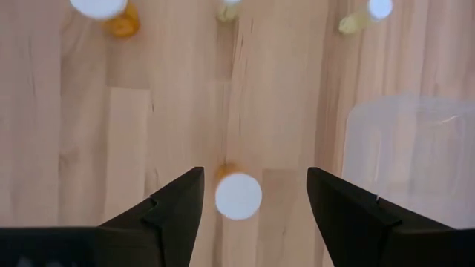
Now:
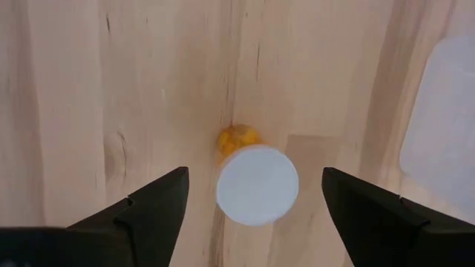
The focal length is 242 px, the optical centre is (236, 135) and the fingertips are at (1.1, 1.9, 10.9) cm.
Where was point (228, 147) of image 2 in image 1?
[223, 174]
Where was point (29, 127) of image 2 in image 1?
[101, 168]
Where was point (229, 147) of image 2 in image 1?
[223, 175]
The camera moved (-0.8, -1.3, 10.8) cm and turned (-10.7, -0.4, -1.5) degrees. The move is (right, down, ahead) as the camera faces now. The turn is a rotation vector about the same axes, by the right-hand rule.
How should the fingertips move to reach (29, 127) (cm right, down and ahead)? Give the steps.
In image 1: (101, 168)
Lens distortion: small
Without the rotation = (101, 168) rotated by (10.7, 0.4, 1.5) degrees = (104, 119)
Parallax in x = 104 - 29 = 75 px
Pixels from centre = 104 - 236 = -132 px
Depth = (focal length * move right - pixels from centre * move ahead) / parallax = (242 * (-0.8) - (-132) * 10.8) / 75 = (-193.6 - (-1425.6)) / 75 = 1232 / 75 = 16.4 cm
Right of the camera ~ -14.2 cm
Down from the camera ~ -0.6 cm
From the fingertips = (right, down, depth) - fingertips = (-14.2, -0.6, 16.4) - (1.1, 1.9, 10.9) = (-15.3, -2.5, 5.5) cm
Between the fingers? no
